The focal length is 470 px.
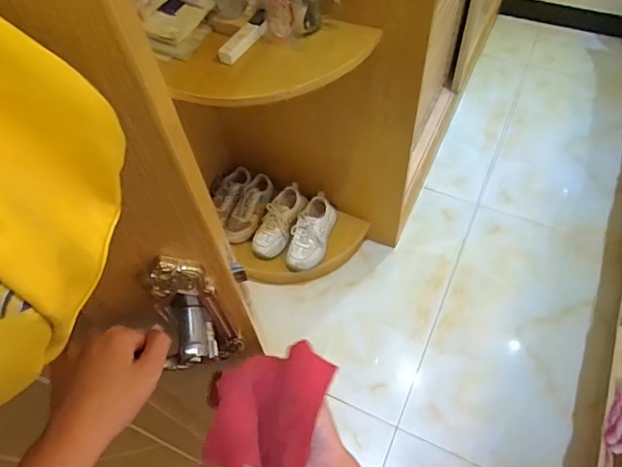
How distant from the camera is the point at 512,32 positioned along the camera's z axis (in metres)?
1.836

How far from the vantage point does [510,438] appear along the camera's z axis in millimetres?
1193

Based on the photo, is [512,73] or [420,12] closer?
[420,12]

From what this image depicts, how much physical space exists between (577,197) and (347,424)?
3.323 feet

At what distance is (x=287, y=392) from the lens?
1.411 feet

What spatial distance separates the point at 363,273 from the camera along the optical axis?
142.1 centimetres

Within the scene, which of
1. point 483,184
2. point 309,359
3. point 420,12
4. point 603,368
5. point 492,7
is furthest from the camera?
point 492,7

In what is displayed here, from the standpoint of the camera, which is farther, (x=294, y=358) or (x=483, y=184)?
(x=483, y=184)

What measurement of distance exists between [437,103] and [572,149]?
0.471 metres

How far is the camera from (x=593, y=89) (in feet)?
5.503

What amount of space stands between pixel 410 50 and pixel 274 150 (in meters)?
0.541

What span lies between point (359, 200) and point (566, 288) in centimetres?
63.6

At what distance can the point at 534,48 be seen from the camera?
1.788 m

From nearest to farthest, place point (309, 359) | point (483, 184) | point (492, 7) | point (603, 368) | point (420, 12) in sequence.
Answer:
point (309, 359)
point (420, 12)
point (603, 368)
point (483, 184)
point (492, 7)

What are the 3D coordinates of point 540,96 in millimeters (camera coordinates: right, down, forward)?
(836, -500, 1703)

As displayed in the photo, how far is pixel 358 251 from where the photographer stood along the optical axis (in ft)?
4.817

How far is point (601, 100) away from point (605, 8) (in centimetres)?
35.6

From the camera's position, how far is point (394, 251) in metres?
1.456

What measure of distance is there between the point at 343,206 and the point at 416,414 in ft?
1.983

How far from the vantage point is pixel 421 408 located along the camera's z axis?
1.251 m

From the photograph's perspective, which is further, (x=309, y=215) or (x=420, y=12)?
(x=309, y=215)

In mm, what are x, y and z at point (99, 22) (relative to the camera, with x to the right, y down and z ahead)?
(-84, -84, 186)

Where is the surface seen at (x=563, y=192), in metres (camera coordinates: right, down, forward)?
(0.815, -0.134, 1.504)
